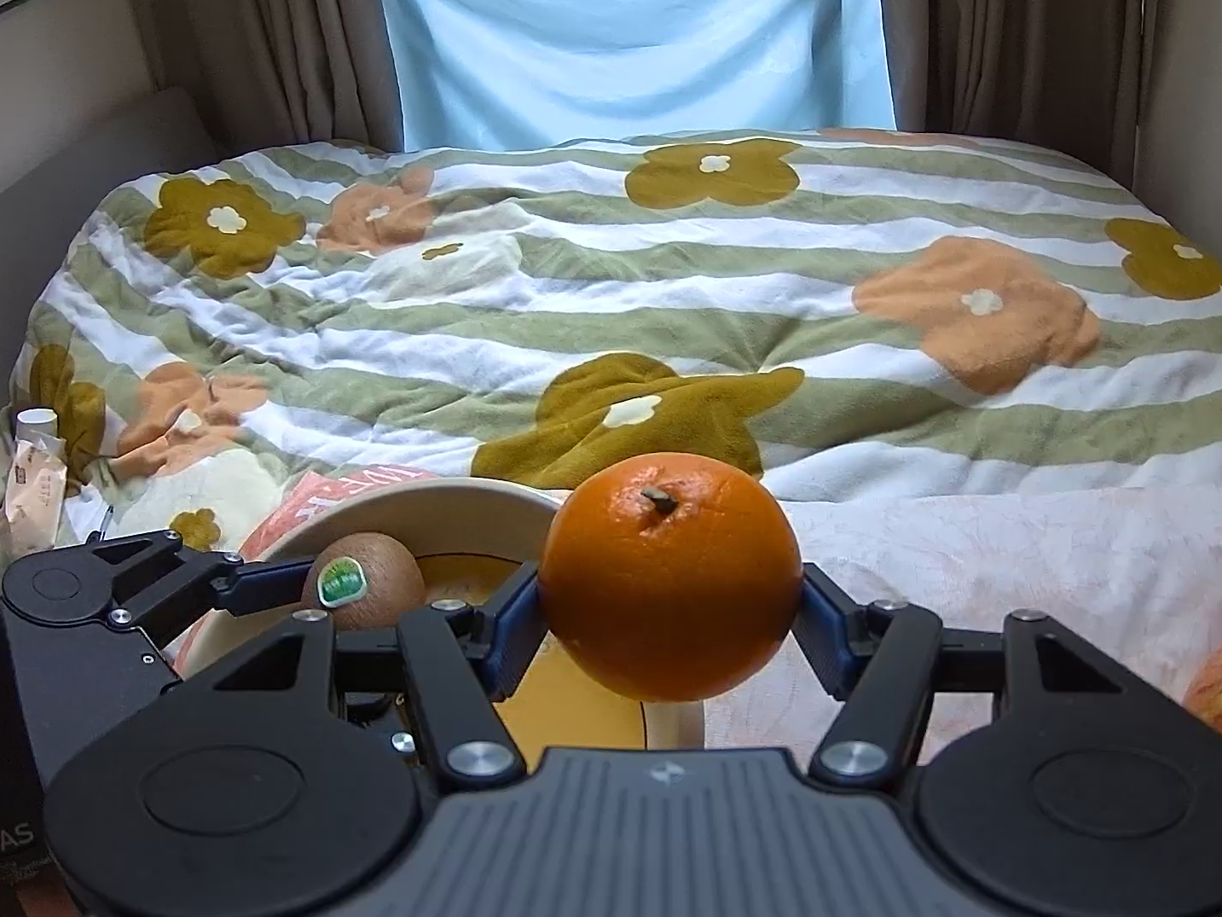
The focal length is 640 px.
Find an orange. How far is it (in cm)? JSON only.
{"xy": [668, 571], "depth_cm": 11.2}
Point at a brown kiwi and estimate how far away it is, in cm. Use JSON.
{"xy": [389, 567], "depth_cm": 21.0}
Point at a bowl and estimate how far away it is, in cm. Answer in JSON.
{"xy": [469, 529], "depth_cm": 23.9}
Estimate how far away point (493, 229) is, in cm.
87.8
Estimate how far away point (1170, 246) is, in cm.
69.0
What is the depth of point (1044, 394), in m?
0.555
